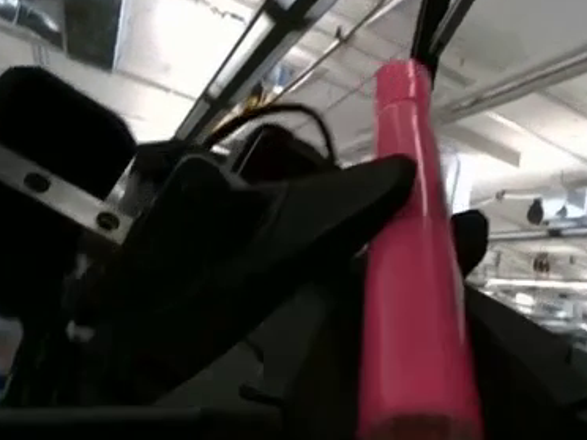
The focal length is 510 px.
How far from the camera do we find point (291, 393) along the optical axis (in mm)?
67

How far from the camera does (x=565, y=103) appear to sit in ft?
10.59

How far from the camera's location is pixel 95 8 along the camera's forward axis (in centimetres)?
318.1

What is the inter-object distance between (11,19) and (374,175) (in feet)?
13.78

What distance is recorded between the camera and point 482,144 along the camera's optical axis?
13.189ft

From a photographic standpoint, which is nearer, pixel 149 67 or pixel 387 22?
pixel 387 22

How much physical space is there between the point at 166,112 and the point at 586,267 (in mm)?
4264

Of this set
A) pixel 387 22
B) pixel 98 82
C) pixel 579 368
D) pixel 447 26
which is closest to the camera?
pixel 579 368

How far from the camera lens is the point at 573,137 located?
359.3cm

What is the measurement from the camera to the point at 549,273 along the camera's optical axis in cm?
494.3

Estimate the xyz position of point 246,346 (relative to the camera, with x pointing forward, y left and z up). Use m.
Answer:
(0.076, 0.007, -0.019)

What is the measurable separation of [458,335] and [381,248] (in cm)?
2.4

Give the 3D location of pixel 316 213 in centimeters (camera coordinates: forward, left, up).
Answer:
(10.7, -0.5, 0.1)

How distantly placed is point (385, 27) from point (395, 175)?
3019mm

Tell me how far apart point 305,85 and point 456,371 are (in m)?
3.78

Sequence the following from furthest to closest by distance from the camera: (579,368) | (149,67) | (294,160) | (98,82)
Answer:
1. (98,82)
2. (149,67)
3. (294,160)
4. (579,368)

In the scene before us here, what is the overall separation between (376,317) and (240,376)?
25 millimetres

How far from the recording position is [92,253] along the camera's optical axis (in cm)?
14.6

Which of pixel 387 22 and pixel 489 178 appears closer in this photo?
pixel 387 22

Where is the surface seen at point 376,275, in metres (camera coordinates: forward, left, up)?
(0.089, -0.015, -0.010)

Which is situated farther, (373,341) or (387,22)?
(387,22)

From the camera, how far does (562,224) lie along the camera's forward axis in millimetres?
4399

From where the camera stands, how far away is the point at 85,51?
377.5 cm
